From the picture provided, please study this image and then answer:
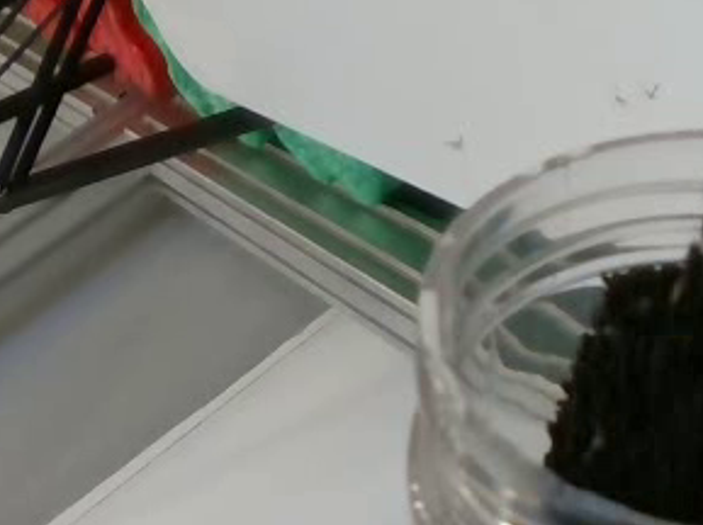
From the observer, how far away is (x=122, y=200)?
1.186 meters

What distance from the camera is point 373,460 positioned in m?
0.861

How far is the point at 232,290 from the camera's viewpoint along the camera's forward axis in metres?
1.057

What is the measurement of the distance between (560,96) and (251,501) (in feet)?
1.461

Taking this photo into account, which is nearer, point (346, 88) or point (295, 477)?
point (346, 88)

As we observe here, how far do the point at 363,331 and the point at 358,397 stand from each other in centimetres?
6.3

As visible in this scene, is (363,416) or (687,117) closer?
(687,117)

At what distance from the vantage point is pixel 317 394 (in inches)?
36.65

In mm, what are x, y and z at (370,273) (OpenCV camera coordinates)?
(11, 6, 871)

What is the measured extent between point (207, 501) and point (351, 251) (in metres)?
0.177

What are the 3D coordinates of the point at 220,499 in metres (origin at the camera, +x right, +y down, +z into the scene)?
(-0.080, 0.145, 0.890)

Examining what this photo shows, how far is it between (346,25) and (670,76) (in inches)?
8.11

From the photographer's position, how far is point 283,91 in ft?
2.407

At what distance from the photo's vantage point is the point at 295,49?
685 mm

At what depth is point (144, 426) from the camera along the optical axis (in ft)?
3.192

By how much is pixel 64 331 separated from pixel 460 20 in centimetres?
63.5

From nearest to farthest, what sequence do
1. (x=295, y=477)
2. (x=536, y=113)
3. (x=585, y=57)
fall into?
(x=585, y=57)
(x=536, y=113)
(x=295, y=477)

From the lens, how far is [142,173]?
118.3 centimetres

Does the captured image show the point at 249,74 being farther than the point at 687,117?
Yes

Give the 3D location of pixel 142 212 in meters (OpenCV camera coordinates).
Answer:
(-0.167, -0.039, 1.186)

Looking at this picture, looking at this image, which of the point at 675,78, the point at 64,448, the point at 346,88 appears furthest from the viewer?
the point at 64,448

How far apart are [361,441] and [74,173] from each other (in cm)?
22.9

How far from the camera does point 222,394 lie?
96.9 centimetres
